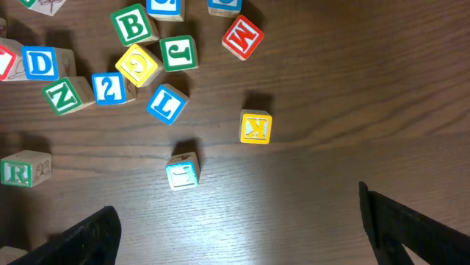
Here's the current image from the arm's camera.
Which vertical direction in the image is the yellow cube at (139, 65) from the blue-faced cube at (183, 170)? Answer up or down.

up

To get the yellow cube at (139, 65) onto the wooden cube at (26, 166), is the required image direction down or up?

down

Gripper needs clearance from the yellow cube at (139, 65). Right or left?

right

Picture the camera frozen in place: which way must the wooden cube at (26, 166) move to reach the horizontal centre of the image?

right

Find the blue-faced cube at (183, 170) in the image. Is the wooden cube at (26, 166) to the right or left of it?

left

